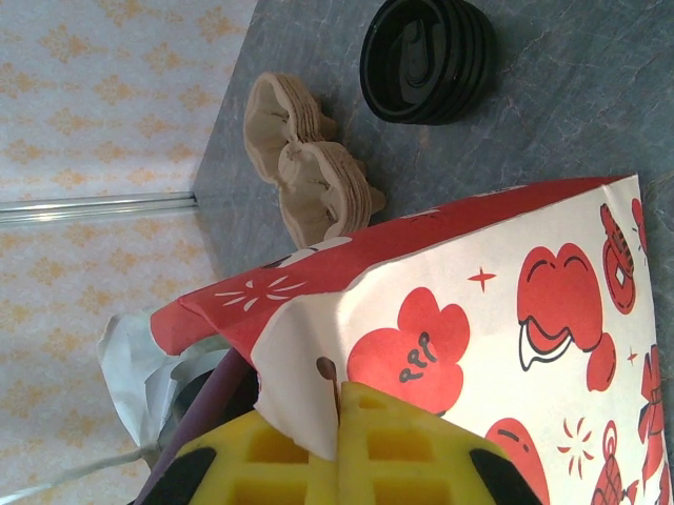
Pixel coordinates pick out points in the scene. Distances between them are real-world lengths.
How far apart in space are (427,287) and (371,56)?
0.847 feet

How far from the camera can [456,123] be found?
0.340m

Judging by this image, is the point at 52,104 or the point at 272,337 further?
the point at 52,104

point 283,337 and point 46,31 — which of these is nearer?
point 283,337

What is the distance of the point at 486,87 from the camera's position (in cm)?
31.4

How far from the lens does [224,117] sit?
0.703m

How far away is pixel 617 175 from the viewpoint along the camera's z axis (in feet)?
0.832

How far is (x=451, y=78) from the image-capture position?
0.273m

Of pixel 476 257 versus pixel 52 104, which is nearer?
pixel 476 257

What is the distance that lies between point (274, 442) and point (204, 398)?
4.5 cm

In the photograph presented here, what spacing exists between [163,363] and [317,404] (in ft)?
0.349

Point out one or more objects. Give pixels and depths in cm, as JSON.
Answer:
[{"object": "takeout coffee", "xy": [425, 47], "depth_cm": 29.1}]

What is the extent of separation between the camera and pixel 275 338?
0.078 meters

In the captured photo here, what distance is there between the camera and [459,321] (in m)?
0.124

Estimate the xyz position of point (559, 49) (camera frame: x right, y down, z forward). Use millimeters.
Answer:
(144, -132, 269)

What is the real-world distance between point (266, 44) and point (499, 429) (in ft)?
1.849

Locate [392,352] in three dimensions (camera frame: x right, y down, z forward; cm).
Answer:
(1.3, 2.7, 10.6)

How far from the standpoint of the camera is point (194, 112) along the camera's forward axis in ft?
2.388
